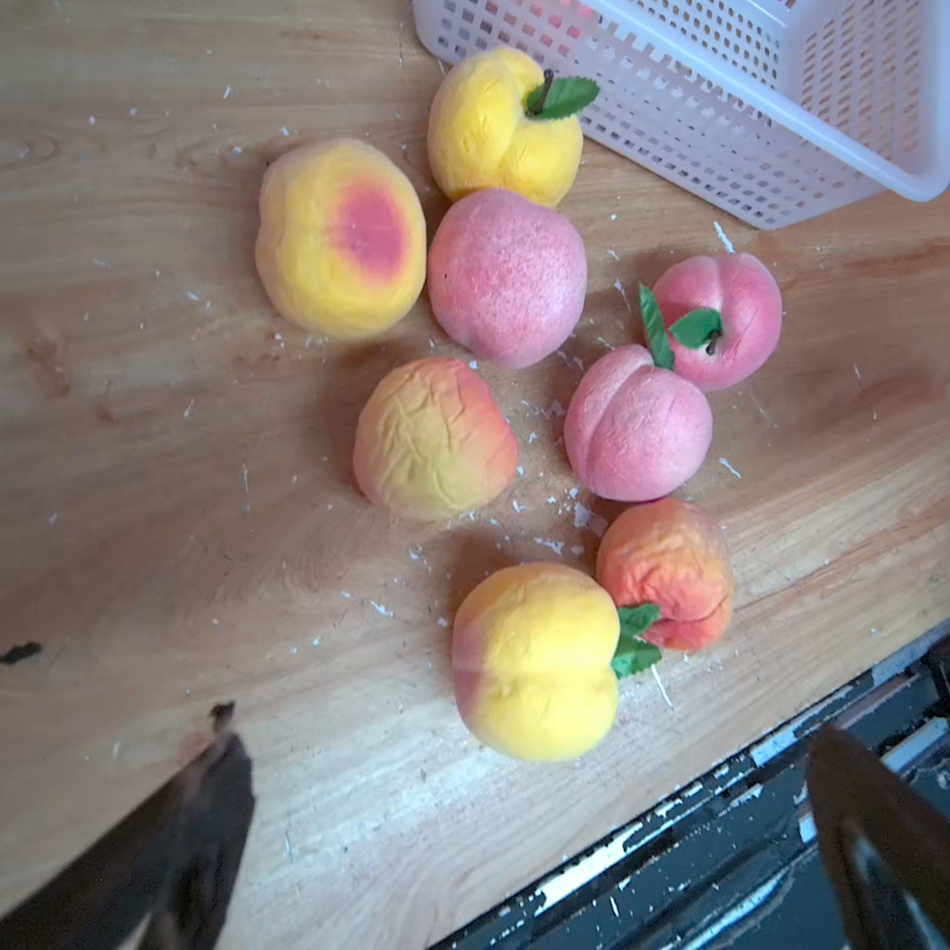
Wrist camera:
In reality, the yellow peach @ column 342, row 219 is 7 centimeters wide.
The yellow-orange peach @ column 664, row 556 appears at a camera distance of 25 centimeters.
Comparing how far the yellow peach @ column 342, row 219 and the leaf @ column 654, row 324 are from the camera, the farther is the leaf.
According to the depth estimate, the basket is 27 centimeters from the camera.
